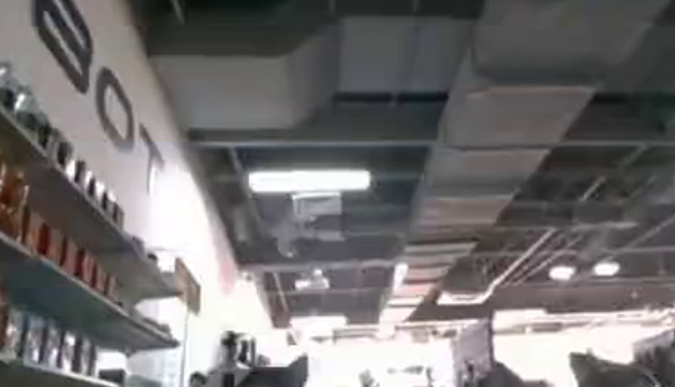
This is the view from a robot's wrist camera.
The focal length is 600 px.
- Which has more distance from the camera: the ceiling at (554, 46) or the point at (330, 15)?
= point at (330, 15)
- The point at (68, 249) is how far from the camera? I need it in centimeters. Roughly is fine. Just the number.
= 194
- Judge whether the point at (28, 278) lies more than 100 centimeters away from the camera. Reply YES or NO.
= YES
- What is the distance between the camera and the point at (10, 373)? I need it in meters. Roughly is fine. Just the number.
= 1.52
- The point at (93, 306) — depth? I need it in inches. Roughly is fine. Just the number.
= 80
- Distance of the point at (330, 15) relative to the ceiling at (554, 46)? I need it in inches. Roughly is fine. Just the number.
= 48
